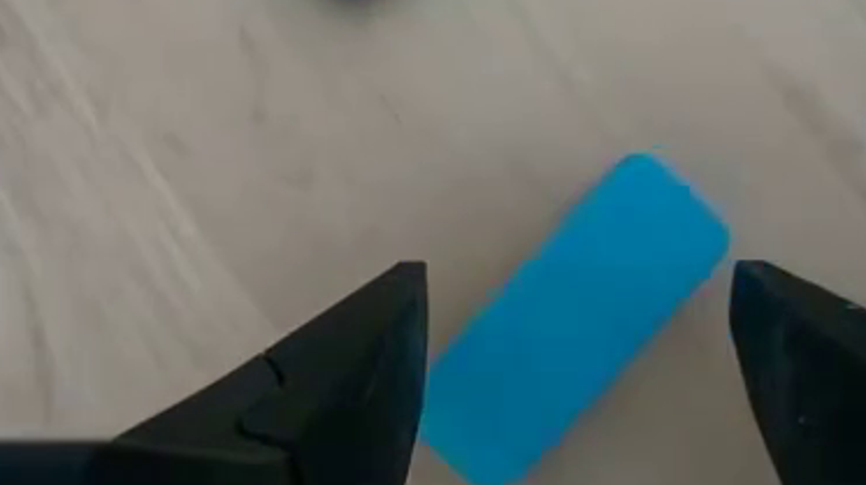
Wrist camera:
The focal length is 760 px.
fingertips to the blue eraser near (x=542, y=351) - 1.5 cm
